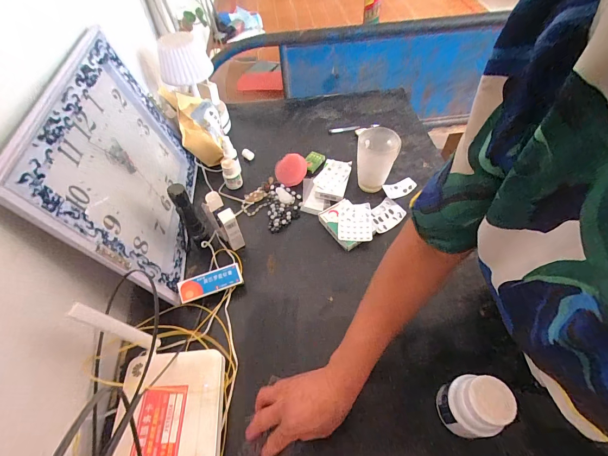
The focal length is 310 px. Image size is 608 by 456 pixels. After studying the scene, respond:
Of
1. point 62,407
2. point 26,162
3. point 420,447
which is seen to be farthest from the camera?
point 420,447

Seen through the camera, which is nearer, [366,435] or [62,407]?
[62,407]

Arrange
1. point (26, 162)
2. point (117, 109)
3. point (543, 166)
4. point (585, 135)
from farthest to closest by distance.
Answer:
point (117, 109), point (26, 162), point (543, 166), point (585, 135)

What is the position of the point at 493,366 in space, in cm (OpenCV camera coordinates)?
(28.6, 20.8, 46.3)

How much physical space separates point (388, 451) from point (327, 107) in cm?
81.0

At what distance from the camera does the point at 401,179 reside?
704mm

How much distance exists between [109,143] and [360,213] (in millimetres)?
458

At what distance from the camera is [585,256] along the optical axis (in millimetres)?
200

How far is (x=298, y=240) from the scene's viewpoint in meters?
0.63

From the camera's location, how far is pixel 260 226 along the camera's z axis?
25.42 inches

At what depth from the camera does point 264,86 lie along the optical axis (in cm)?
113.4

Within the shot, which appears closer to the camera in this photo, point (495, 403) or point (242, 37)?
point (495, 403)

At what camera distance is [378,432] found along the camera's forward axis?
455mm

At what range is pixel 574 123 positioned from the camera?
0.583 ft

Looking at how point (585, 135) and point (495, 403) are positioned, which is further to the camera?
point (495, 403)

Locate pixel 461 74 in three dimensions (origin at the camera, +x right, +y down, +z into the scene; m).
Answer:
(0.518, -0.506, 1.013)

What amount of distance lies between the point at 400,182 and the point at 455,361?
37.6 cm

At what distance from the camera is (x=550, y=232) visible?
21.9cm

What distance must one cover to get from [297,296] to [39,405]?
1.193 feet

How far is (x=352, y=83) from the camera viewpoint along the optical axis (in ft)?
3.24

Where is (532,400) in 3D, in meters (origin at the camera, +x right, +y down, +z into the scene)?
(0.319, 0.240, 0.428)

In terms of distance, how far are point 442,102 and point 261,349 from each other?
3.334 ft
